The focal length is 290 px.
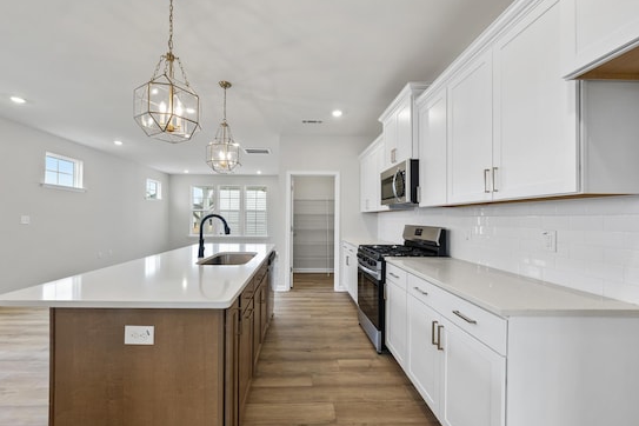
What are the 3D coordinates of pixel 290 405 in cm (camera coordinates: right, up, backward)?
(-21, -130, -194)

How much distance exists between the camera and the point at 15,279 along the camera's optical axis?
13.4 feet

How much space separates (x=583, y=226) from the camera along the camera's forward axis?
4.99 ft

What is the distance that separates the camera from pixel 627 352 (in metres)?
1.21

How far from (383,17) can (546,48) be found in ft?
3.73

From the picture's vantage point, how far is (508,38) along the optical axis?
161 centimetres

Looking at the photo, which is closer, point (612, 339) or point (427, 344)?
point (612, 339)

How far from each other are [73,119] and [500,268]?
5555mm

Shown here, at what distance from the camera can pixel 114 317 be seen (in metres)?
1.21

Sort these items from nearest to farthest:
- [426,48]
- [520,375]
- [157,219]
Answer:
[520,375] → [426,48] → [157,219]

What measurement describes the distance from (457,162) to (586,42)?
42.8 inches

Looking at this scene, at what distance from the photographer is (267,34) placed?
2.28m

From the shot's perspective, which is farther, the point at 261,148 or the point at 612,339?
the point at 261,148

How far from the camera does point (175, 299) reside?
47.2 inches

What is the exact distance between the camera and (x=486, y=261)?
2.20m

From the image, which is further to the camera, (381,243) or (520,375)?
(381,243)

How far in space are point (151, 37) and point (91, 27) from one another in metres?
0.42

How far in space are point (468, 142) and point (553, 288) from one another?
38.5 inches

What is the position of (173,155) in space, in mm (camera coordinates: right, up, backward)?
(-3387, 1312, -6565)

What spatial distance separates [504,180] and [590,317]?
0.75 meters

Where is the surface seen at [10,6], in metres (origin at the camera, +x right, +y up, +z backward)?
(-2.13, 1.42, -1.90)

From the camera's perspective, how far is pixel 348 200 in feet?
16.8

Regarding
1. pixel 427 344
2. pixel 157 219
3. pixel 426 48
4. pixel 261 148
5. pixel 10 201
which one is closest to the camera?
pixel 427 344
